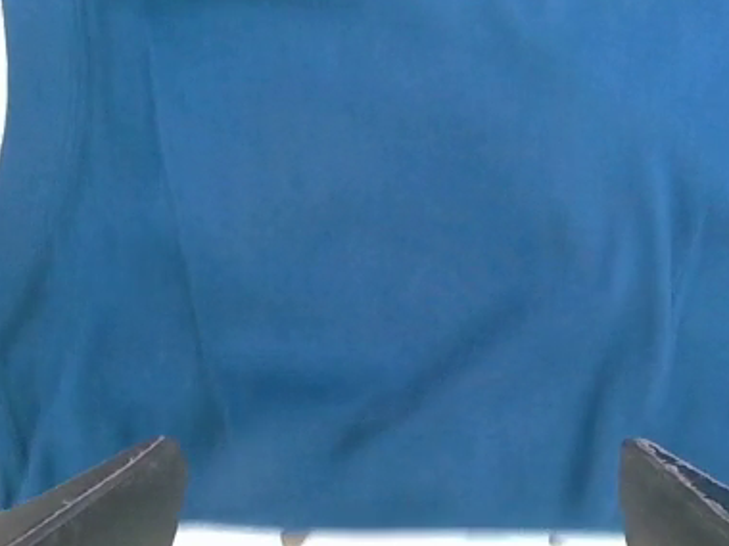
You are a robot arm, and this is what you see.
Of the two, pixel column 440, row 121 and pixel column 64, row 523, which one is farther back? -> Pixel column 440, row 121
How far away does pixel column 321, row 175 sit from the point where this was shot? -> 261 mm
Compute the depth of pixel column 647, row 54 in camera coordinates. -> 262 mm
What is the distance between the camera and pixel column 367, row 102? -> 259 mm
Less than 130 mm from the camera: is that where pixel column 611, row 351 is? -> No
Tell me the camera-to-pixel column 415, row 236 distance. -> 265 mm
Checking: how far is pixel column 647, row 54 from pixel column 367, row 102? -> 101 mm
